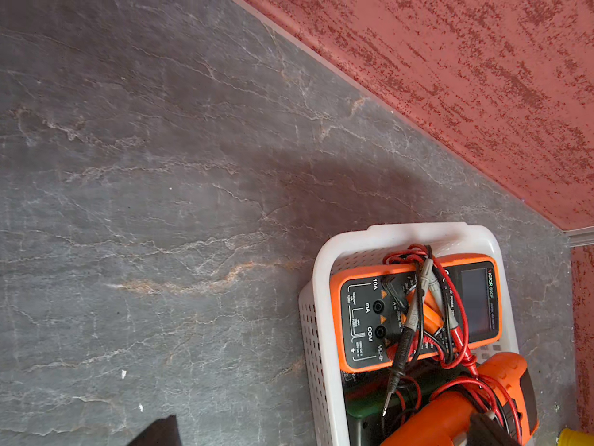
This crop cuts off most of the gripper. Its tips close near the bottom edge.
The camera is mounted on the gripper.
Prompt: what's the forward distance to the orange multimeter near (369, 290) from the fingertips along the gripper's pointing direction
A: 0.316 m
B: 0.208 m
C: 0.137 m
D: 0.478 m
Response: C

Prompt: Could you estimate how far the white basket near (360, 248) is from the camera?
A: 0.141 m
B: 0.081 m
C: 0.245 m
D: 0.428 m
Response: C

Prompt: For the white basket near (360, 248), what's the left/right correction for the gripper?
A: left by 0.033 m
B: right by 0.033 m
Response: B

Prompt: Which way to the orange multimeter near (369, 290) from the tool tip, left or right?
A: right
B: left
Response: A

